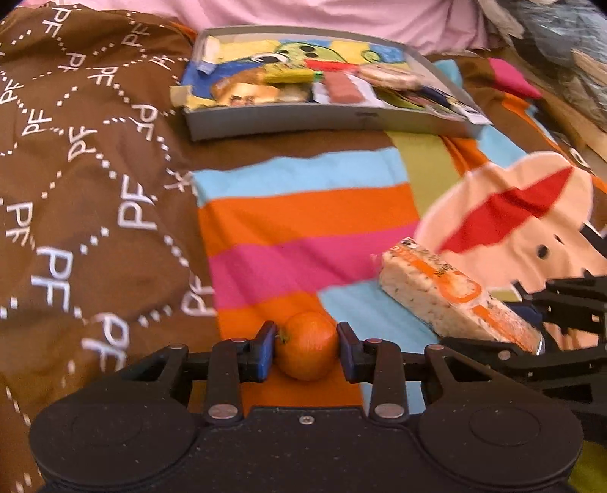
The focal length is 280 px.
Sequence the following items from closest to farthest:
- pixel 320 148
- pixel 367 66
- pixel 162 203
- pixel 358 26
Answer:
1. pixel 162 203
2. pixel 320 148
3. pixel 367 66
4. pixel 358 26

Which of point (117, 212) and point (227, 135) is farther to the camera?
point (227, 135)

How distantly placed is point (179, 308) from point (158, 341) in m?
0.030

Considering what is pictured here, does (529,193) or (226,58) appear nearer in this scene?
(529,193)

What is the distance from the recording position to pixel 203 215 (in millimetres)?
194

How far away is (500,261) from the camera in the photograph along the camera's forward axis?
0.225 meters

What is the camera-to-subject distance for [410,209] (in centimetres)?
24.9

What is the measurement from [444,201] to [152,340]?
0.277m

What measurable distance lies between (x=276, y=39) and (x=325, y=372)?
454 millimetres

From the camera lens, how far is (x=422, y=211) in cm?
25.3

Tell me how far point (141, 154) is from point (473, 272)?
0.929 feet

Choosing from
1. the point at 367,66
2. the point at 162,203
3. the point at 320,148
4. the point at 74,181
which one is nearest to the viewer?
the point at 74,181

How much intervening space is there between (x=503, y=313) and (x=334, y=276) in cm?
11.7

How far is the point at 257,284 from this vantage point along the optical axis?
6.99 inches

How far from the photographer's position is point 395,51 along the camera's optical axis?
1.250 feet

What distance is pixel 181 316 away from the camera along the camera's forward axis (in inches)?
6.12

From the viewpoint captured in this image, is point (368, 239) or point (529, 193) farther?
point (529, 193)

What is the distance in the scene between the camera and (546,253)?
0.211 metres

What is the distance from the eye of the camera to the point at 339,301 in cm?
18.6

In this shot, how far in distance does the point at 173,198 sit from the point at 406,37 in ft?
1.712

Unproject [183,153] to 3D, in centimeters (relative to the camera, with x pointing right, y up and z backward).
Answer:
(-10.5, 9.1, -21.2)

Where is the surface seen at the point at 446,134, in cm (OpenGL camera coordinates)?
(16.7, 15.0, -28.3)

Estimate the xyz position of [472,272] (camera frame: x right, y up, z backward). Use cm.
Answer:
(14.2, -0.9, -21.4)
